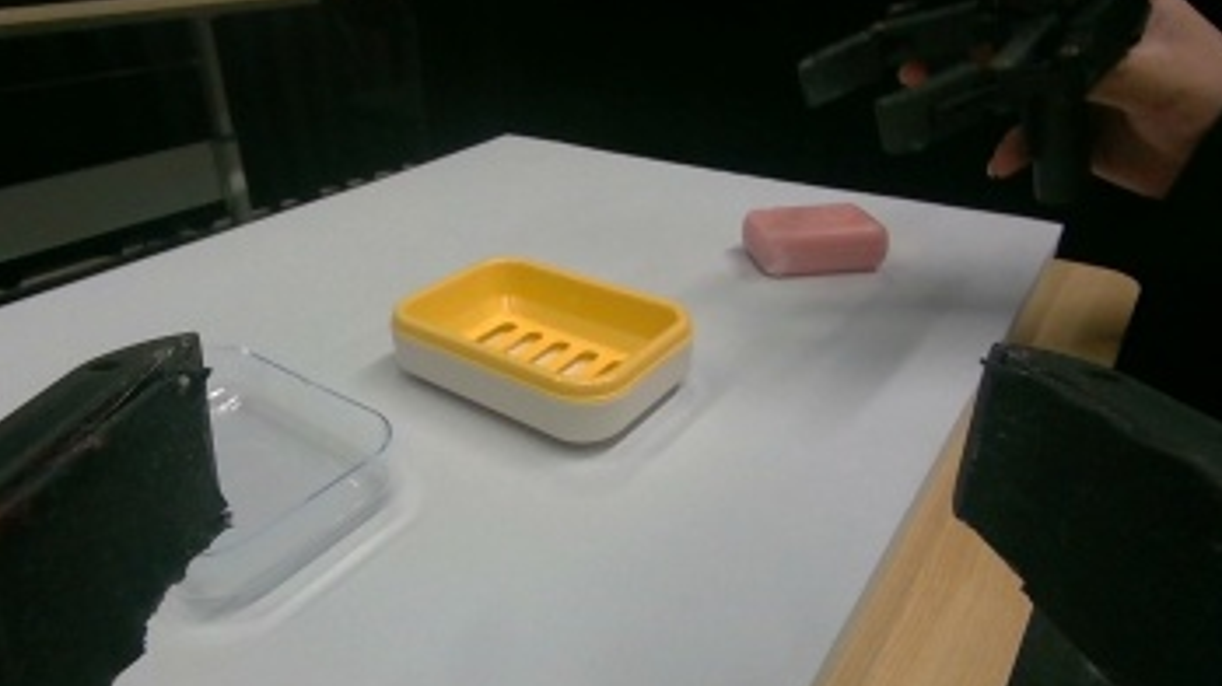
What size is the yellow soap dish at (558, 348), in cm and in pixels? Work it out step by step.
Physical span: about 13.8 cm
Edges: (396, 306), (672, 386)
Apparent span = sqrt((672 - 396)^2 + (386 - 306)^2) = 287 px
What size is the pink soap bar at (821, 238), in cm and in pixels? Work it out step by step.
Physical span: about 8.2 cm
Edges: (747, 243), (887, 235)
Apparent span = sqrt((887 - 747)^2 + (243 - 235)^2) = 140 px
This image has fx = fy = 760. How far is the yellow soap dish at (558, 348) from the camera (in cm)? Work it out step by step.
Distance from the camera = focal length * physical span / apparent span = 760 * 13.8 / 287 = 36.5 cm
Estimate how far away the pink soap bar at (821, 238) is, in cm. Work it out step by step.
Distance from the camera = focal length * physical span / apparent span = 760 * 8.2 / 140 = 44.5 cm
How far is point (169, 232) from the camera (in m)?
2.08
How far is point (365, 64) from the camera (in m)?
2.38
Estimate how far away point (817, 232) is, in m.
0.46
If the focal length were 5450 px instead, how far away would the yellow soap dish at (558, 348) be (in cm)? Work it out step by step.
Distance from the camera = focal length * physical span / apparent span = 5450 * 13.8 / 287 = 262.1 cm
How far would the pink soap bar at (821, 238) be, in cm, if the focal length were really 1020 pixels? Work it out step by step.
Distance from the camera = focal length * physical span / apparent span = 1020 * 8.2 / 140 = 59.7 cm
